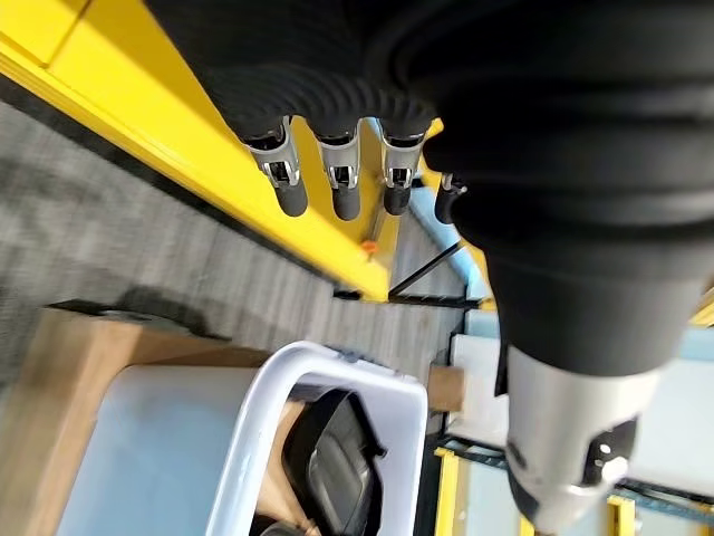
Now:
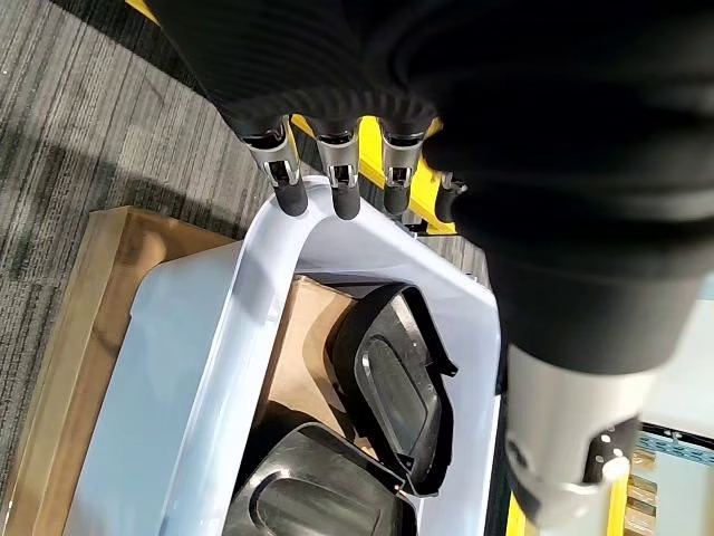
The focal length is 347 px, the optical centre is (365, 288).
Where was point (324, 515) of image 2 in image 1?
out of view
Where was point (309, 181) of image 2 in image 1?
[288, 356]
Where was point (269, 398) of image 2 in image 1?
hidden
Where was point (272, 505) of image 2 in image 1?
out of view
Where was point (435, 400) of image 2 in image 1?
[368, 477]
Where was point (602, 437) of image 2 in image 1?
on the gripper
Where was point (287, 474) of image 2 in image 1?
out of view
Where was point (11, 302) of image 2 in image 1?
out of view
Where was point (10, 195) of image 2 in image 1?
out of view
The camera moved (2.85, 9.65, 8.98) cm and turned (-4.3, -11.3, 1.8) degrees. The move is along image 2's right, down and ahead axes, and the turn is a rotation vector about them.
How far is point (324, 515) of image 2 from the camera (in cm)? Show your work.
Match in image 1: out of view, so can't triangulate
Estimated depth ≈ 30.2 cm
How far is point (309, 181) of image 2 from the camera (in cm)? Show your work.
Match in image 1: (288, 356)
Lens distortion: small
Corrected for the turn = (288, 356) rotated by (4.3, 11.3, -1.8) degrees = (360, 329)
Shift in y = 329 - 181 = 148 px
Pixels from centre = 329 - 288 = 41 px
Depth = (focal length × move down - pixels from centre × move ahead) / shift = (347 × 9.65 - 41 × 8.98) / 148 = (3348.55 - 368.18) / 148 = 2980.37 / 148 = 20.1 cm
